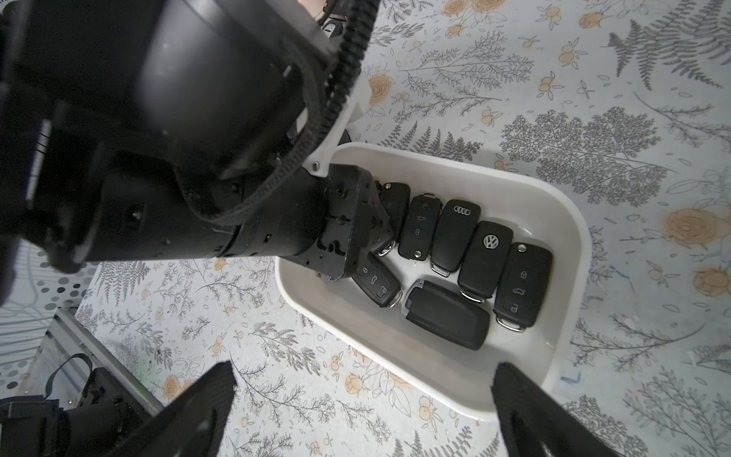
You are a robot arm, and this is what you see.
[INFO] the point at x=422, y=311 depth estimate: 253mm
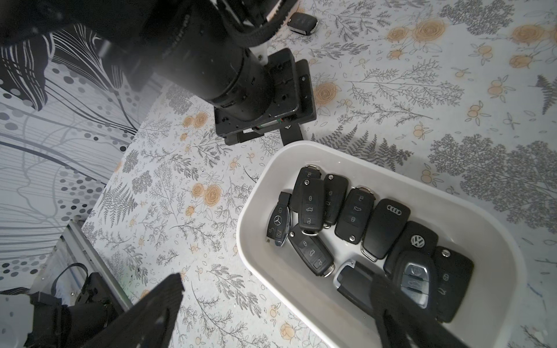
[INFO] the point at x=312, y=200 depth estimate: 257mm
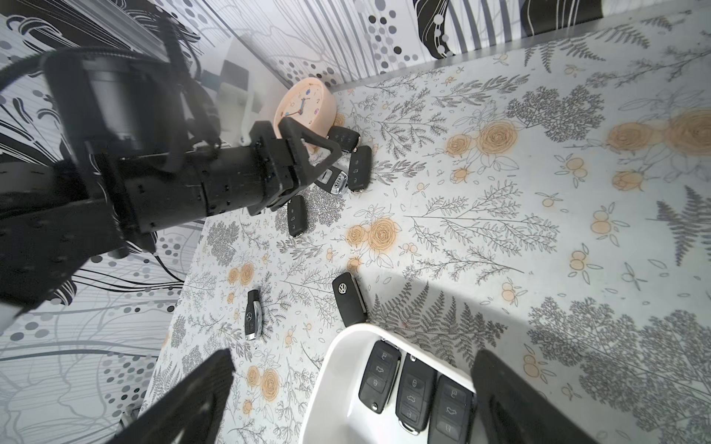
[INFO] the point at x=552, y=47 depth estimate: 282mm
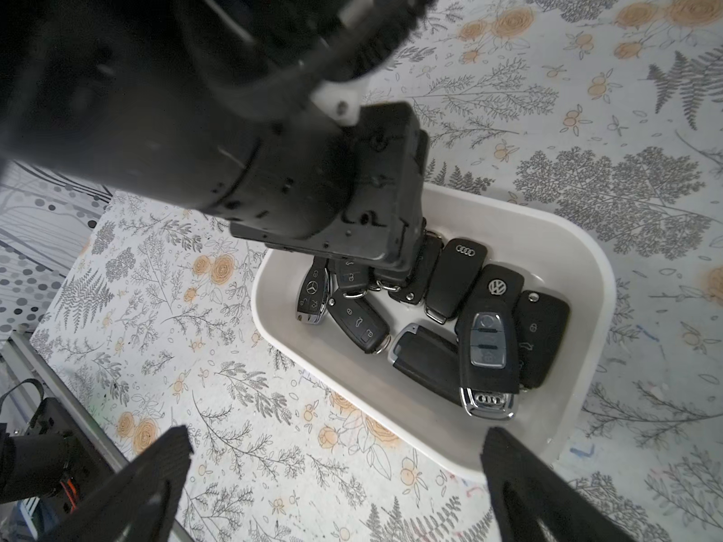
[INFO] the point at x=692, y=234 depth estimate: 240mm
